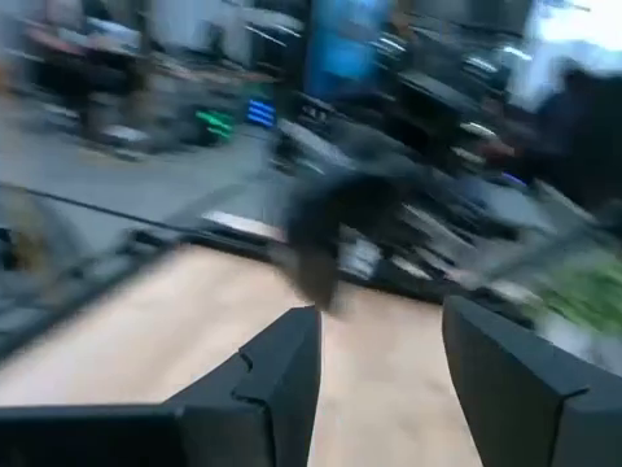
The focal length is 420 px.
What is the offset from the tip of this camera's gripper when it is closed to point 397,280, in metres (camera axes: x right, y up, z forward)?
(0.136, -0.064, 0.628)

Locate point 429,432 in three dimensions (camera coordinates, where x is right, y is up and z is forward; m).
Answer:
(0.132, -0.221, 0.454)

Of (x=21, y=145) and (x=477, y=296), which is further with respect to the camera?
(x=21, y=145)

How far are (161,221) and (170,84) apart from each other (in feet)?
8.033

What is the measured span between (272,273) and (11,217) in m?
1.340

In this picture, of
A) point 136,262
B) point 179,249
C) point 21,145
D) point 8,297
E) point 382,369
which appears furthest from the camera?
point 21,145

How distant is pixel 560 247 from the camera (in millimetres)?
653

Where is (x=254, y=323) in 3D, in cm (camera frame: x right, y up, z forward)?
(-7.9, -12.8, 60.1)

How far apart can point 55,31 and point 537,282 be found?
16.954 feet

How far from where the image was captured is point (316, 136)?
32.9 cm

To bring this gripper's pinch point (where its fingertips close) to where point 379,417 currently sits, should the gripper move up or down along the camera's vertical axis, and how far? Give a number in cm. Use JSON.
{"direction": "down", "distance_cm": 18.7}

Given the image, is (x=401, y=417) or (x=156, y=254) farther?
(x=156, y=254)

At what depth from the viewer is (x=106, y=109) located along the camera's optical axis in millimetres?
4649

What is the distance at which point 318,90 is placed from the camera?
1.251 m

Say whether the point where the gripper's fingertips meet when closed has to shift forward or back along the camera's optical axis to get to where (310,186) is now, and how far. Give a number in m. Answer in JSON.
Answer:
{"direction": "forward", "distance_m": 0.143}

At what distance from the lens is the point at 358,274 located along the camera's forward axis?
2.463 feet

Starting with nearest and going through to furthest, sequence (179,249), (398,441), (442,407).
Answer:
1. (398,441)
2. (442,407)
3. (179,249)

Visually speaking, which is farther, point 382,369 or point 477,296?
point 477,296

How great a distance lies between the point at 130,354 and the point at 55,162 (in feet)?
13.613

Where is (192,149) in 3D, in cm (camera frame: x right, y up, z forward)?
(-142.8, 101.4, 520.5)

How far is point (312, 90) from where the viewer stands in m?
1.238

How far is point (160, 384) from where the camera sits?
467 mm

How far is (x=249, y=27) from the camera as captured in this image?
4.810 meters

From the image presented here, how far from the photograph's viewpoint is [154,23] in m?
4.669

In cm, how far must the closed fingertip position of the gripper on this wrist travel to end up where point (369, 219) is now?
17.5

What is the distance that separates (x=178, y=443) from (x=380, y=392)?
50.8 cm

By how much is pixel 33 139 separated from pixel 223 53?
220.0cm
